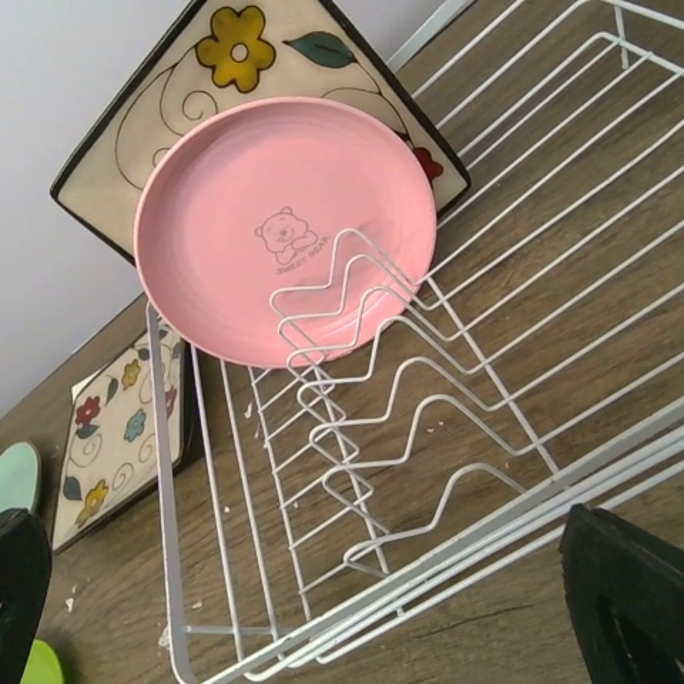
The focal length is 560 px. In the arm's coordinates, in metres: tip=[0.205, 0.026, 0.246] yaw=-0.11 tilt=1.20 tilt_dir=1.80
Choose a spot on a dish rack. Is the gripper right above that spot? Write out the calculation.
Dish rack: at (565, 364)
Going straight down, the gripper lands at: (654, 669)
Offset right in the picture: about 0.005 m (as if seen from straight overhead; perspective puts the point's pixel left of the landing spot)
Offset up in the picture: about 0.153 m
Picture right, in the arm's axes = (cos(yaw), sin(yaw)) = (cos(-0.11), sin(-0.11)) = (0.994, -0.110)
Picture up, in the arm's axes = (-sin(yaw), cos(yaw)) = (0.110, 0.994)
Move = offset right * picture right + offset up * picture up = 0.005 * (0.994, -0.110) + 0.153 * (0.110, 0.994) = (0.022, 0.152) m
Goal = tip + move = (0.205, 0.026) + (0.022, 0.152) = (0.227, 0.178) m
Distance to move = sqrt(0.022^2 + 0.152^2) = 0.154 m
Lined up (within 0.02 m)? 0.154 >= 0.02, so no
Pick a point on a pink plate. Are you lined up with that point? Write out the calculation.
Pink plate: at (245, 205)
Going straight down, the gripper lands at: (654, 669)
Offset right in the picture: about -0.122 m
Offset up in the picture: about 0.258 m
Picture right, in the arm's axes = (cos(yaw), sin(yaw)) = (cos(-0.11), sin(-0.11)) = (0.994, -0.110)
Picture up, in the arm's axes = (-sin(yaw), cos(yaw)) = (0.110, 0.994)
Move = offset right * picture right + offset up * picture up = -0.122 * (0.994, -0.110) + 0.258 * (0.110, 0.994) = (-0.093, 0.270) m
Goal = tip + move = (0.205, 0.026) + (-0.093, 0.270) = (0.112, 0.296) m
Distance to move = sqrt((-0.093)^2 + 0.270^2) = 0.286 m
Lined up (within 0.02 m)? 0.286 >= 0.02, so no
